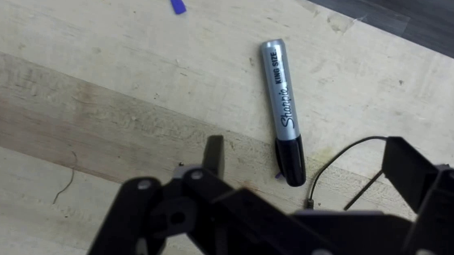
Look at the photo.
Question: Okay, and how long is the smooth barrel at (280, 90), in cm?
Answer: 13.8 centimetres.

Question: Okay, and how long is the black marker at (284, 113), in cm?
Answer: 13.8 centimetres.

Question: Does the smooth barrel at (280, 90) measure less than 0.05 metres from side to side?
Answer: Yes.

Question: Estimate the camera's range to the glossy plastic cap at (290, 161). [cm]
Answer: 27.7 centimetres.

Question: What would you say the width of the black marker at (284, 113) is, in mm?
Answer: 20 millimetres.

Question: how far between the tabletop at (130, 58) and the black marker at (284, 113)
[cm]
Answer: 14.8 centimetres.

